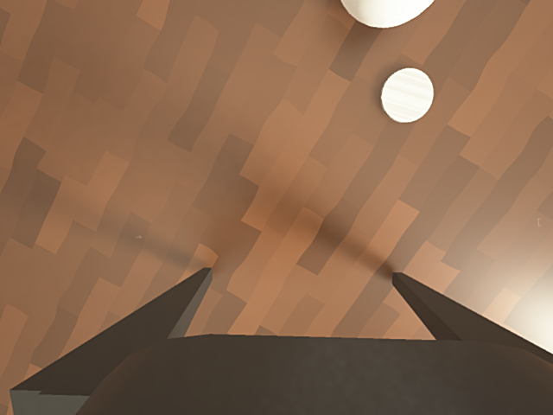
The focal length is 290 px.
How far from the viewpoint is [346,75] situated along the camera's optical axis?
10.6 centimetres

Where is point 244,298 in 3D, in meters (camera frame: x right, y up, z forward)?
(-0.014, -0.039, 0.123)

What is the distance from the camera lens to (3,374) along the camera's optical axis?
132 millimetres

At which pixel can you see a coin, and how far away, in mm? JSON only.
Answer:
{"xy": [406, 95], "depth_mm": 105}

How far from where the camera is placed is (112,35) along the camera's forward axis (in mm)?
105

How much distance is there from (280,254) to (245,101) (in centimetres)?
6.1

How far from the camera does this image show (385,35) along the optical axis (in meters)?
0.10

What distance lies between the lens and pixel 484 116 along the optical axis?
10.8cm

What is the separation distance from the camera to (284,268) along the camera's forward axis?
120 mm

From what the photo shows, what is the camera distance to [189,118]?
0.360ft

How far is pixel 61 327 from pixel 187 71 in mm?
121

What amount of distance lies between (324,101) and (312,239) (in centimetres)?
5.3

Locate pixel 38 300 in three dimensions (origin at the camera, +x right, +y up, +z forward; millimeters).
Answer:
(-102, -40, 125)

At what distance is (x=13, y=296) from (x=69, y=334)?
28mm

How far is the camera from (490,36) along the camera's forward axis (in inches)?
4.04
